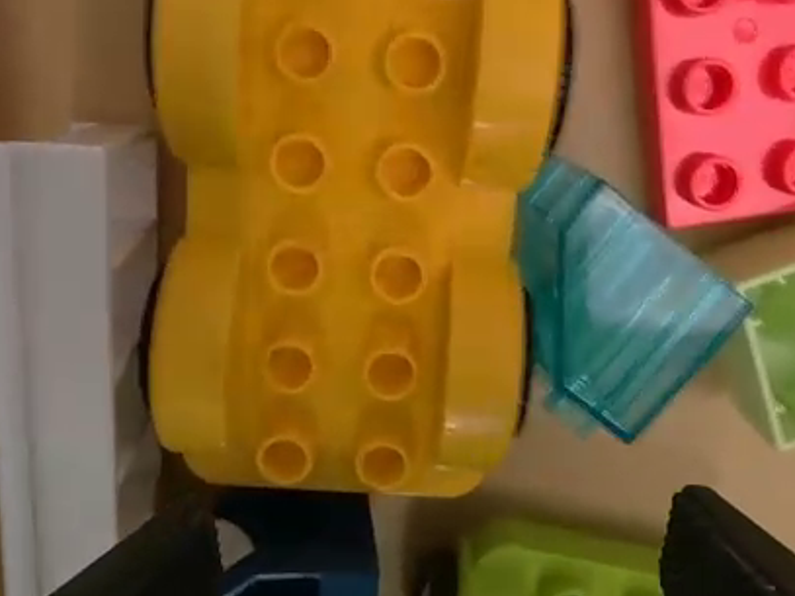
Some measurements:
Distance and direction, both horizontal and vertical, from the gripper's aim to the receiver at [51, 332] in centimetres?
Not visible
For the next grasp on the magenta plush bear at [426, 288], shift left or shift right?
No magenta plush bear in view
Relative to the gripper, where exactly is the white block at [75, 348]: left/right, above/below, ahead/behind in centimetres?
Left 5.1 centimeters; up 1.5 centimeters; forward 1.9 centimeters
